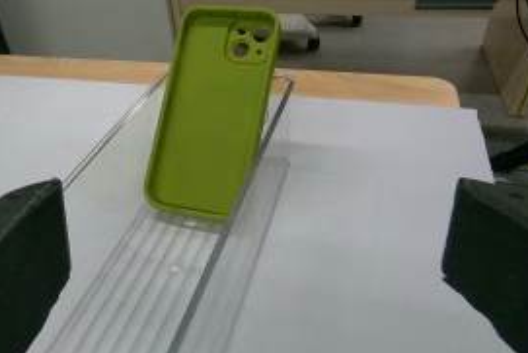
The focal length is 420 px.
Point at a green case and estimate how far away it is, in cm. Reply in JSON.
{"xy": [215, 100], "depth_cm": 30.8}
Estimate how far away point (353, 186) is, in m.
0.309
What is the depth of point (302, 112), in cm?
39.3
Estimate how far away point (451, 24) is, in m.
2.027
